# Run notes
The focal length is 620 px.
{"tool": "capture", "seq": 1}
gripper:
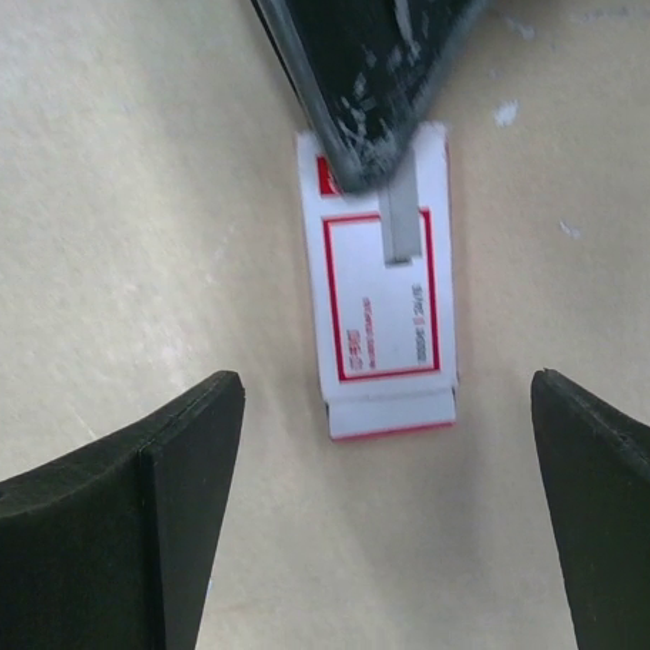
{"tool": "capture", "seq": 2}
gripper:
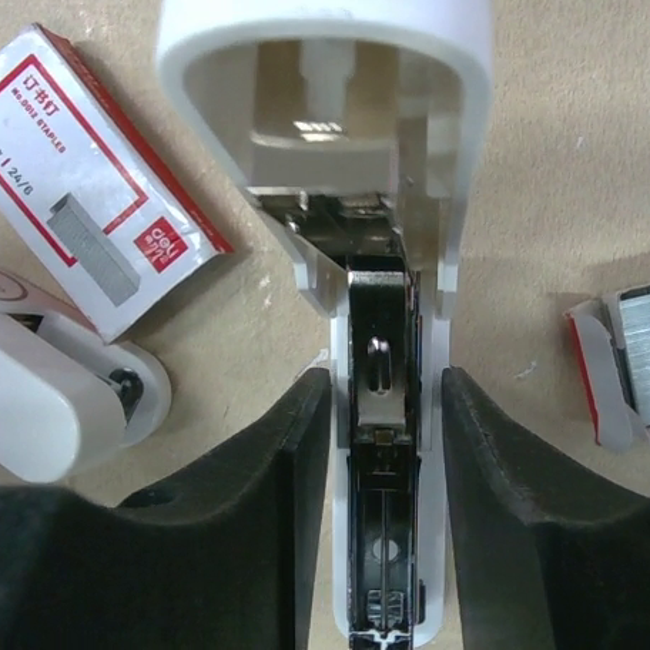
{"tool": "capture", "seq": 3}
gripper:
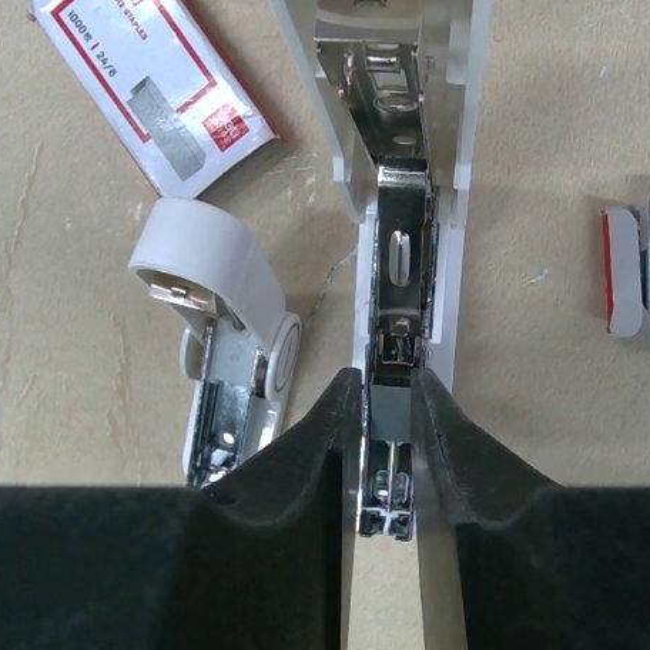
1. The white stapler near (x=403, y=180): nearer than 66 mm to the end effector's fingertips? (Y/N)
Y
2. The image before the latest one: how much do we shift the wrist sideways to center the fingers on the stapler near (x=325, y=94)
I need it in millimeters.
About 4 mm to the left, I think.
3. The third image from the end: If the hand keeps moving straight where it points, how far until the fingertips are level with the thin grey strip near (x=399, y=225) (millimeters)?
It's 33 mm.
